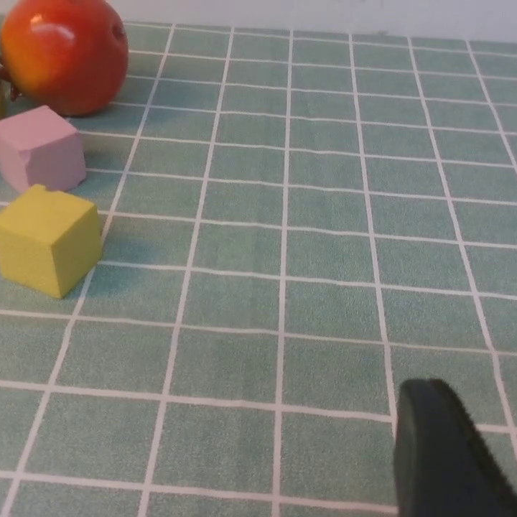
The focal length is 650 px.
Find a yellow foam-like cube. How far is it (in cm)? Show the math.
Pixel: (46, 239)
Edges: (27, 286), (64, 191)
Apparent size = √((64 - 27)² + (286 - 191)²) = 102 px
Physical size ≈ 4.8 cm
Depth = focal length × physical size / apparent size = 650 × 4.8 / 102 = 30.6 cm
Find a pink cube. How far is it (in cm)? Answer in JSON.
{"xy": [36, 138], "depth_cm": 34.7}
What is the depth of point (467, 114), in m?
0.458
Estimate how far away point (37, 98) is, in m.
0.406
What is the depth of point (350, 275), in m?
0.333
